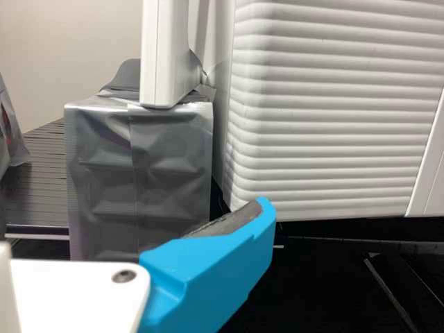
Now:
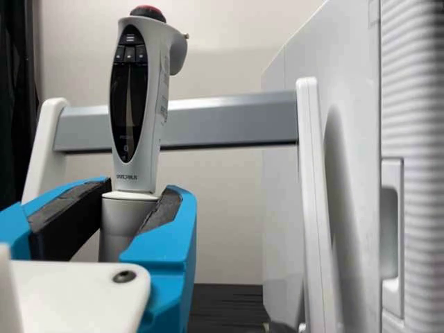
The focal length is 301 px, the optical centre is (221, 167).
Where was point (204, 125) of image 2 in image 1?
out of view
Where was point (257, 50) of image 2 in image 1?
out of view
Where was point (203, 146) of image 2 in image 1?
out of view
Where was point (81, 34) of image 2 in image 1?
out of view
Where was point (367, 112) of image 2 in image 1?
out of view
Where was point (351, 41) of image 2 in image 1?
out of view
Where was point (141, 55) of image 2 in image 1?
out of view
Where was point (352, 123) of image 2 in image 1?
out of view
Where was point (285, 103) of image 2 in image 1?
out of view
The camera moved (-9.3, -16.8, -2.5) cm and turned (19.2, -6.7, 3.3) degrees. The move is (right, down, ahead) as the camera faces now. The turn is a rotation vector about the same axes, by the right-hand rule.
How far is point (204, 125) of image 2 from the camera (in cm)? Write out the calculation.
Same point in image 1: out of view, so can't triangulate
Estimated depth ≈ 29.2 cm
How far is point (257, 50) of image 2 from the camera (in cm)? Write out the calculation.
Same point in image 1: out of view, so can't triangulate
Estimated depth ≈ 95.8 cm
